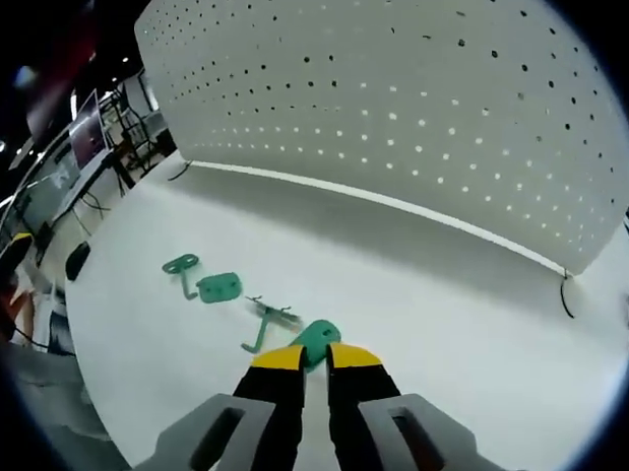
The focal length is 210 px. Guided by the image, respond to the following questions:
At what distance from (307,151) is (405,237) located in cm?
14.0

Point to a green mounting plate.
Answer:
(318, 336)

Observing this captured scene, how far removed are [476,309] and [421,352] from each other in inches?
2.56

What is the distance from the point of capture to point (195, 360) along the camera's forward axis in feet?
0.453

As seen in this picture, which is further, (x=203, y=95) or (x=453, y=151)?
(x=203, y=95)

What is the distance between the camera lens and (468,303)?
0.142 meters

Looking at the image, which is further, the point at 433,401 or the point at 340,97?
the point at 340,97

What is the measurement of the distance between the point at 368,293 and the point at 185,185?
1.144 feet

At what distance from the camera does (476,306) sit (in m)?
0.138

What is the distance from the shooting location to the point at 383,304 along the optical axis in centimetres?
15.7

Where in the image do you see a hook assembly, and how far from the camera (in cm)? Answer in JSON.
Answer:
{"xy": [265, 317], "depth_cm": 15.9}

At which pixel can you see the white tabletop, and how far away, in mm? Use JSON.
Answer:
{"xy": [445, 328], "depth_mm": 133}

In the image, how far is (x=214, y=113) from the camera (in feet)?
0.799

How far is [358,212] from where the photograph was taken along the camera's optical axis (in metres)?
0.224

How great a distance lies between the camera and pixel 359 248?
19.5cm

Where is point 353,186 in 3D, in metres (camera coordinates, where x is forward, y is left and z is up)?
(0.235, -0.043, 0.056)

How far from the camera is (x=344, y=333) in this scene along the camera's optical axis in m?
0.146

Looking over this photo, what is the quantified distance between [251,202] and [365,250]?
0.501 feet

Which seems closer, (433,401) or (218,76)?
(433,401)

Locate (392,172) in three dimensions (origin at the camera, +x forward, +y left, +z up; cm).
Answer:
(19.5, -7.6, 6.3)
